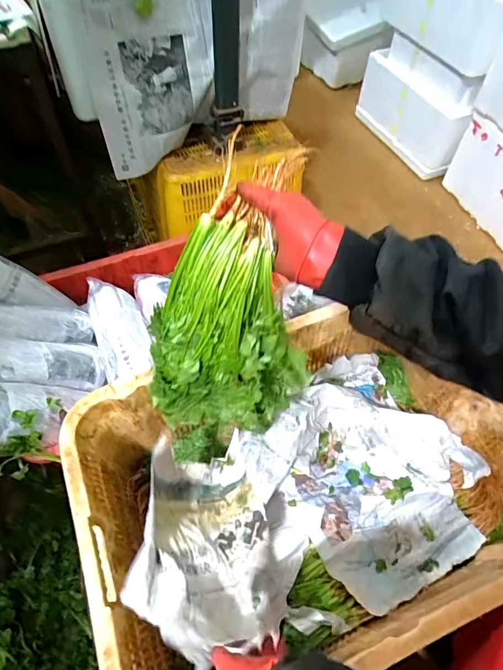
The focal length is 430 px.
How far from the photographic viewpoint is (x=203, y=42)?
0.994 meters

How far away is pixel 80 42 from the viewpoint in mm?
907

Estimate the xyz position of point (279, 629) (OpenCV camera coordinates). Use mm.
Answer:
(39, 415, 602)

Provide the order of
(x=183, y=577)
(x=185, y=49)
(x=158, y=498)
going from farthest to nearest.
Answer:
(x=185, y=49)
(x=158, y=498)
(x=183, y=577)

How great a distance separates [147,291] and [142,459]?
0.395 metres

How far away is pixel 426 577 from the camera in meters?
0.713

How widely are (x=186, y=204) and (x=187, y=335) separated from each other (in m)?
0.782

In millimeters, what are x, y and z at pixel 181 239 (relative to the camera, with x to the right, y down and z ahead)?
(-185, -251, 1127)

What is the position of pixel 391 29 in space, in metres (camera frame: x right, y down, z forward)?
(0.620, -1.357, 1.899)

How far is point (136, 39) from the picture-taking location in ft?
3.104

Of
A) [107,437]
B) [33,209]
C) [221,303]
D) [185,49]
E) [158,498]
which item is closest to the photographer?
[221,303]

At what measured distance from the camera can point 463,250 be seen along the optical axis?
5.796ft

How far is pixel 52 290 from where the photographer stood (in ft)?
3.274

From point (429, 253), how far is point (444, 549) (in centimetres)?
61.7

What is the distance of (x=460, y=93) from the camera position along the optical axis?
1.446 meters

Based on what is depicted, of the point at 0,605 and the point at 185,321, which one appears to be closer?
the point at 185,321

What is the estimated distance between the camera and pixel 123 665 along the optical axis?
1.626ft

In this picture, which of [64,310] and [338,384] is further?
[64,310]

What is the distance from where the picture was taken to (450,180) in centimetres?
172.6

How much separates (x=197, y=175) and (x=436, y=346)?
0.885m

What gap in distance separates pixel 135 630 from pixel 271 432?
335 millimetres

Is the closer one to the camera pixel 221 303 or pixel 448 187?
pixel 221 303

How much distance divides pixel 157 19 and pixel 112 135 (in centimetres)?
26.4
